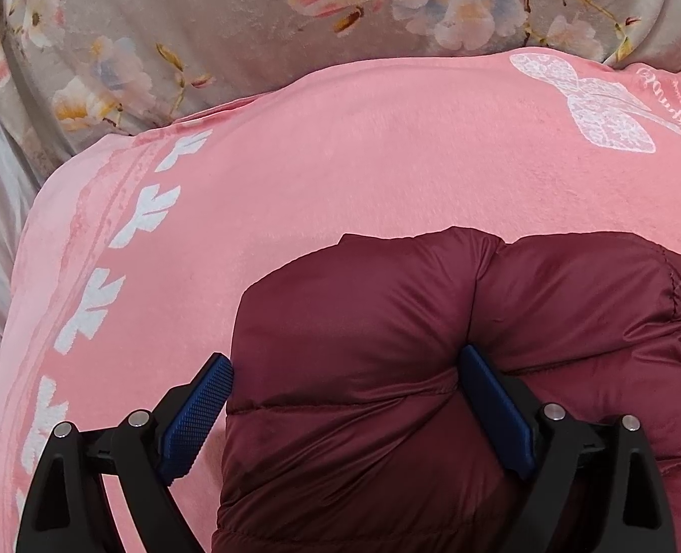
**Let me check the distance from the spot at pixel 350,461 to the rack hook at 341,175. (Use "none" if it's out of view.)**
none

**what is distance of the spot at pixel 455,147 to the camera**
Approx. 24.0 cm.

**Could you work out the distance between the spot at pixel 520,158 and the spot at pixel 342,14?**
Approx. 32.7 cm.

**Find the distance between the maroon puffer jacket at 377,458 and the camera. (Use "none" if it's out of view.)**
Approx. 8.7 cm.

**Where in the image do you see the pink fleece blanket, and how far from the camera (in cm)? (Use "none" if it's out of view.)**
344,165, 27.2 cm

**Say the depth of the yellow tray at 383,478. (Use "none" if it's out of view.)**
none

